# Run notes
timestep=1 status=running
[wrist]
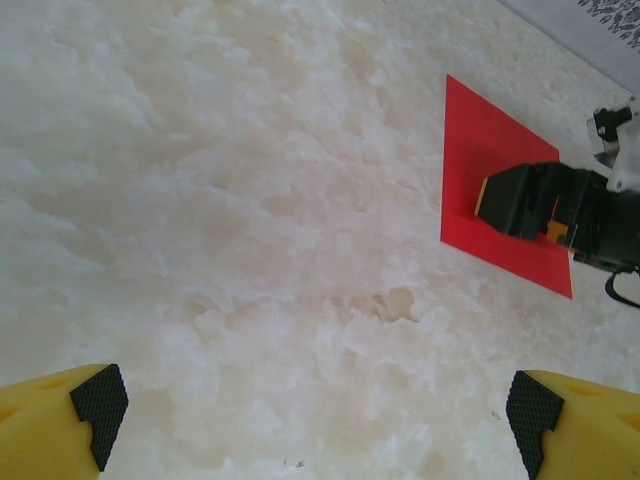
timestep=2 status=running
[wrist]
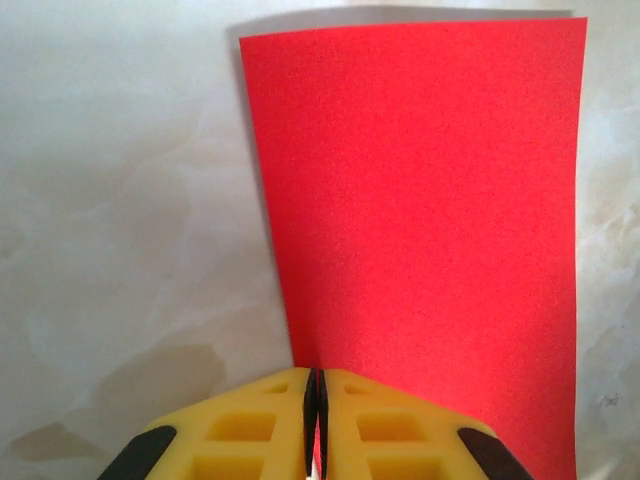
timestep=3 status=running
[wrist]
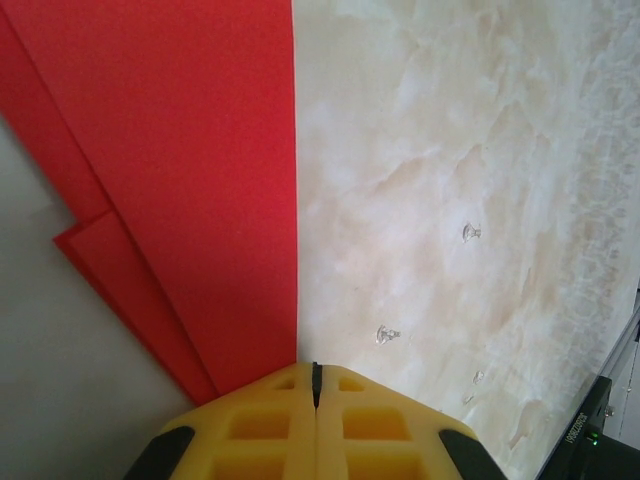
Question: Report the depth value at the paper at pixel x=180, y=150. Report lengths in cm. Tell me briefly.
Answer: 6.3 cm or so.

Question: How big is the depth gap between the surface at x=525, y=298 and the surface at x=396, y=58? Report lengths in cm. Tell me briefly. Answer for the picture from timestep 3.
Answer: 9.9 cm.

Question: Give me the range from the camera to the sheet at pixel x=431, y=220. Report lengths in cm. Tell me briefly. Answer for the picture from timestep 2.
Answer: Close to 10.2 cm.

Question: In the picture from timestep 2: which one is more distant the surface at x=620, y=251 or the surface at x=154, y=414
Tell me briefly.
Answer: The surface at x=620, y=251 is deeper.

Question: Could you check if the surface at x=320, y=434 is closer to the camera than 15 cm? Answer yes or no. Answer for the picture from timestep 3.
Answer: yes

